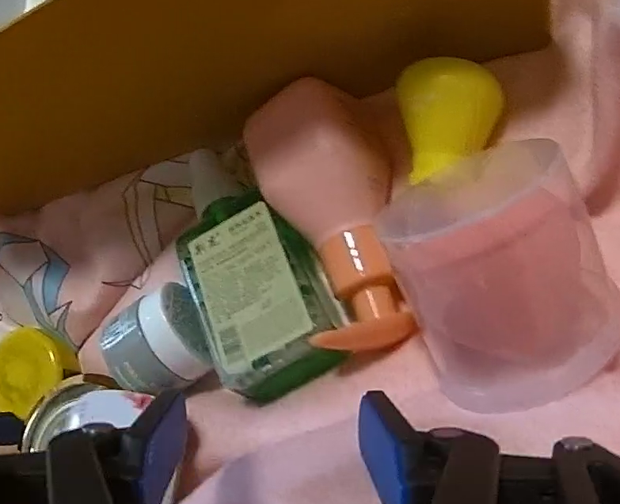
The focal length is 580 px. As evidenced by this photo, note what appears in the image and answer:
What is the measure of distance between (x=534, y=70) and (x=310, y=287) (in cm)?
11.8

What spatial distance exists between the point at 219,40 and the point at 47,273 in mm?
156

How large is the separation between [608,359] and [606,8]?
10.5 centimetres

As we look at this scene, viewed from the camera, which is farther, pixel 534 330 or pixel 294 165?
pixel 294 165

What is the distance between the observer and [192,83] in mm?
215

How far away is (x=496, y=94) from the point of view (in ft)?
0.633

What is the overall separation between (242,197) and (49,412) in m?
0.119

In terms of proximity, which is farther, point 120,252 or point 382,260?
point 120,252

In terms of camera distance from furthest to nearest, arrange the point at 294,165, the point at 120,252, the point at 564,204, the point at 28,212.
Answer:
1. the point at 28,212
2. the point at 120,252
3. the point at 294,165
4. the point at 564,204

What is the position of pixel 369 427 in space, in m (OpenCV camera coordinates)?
(0.012, 0.036, 0.119)

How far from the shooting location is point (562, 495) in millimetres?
72

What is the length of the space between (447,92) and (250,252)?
0.300ft

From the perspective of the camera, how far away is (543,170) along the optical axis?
14.6 cm

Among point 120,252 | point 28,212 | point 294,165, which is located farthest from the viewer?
point 28,212

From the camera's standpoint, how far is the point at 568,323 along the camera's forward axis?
0.147 metres

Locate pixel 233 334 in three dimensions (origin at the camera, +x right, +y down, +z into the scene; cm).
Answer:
(-2.7, 2.9, 20.7)

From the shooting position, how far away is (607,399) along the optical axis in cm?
13.9

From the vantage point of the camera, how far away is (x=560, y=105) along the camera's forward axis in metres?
0.194

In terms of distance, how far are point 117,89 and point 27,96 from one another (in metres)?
0.035

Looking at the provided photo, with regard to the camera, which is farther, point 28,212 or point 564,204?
point 28,212

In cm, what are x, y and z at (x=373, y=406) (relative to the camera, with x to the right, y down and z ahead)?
(1.3, 3.2, 12.0)

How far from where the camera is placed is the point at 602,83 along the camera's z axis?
6.72 inches

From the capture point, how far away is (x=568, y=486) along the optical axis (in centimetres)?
7.3
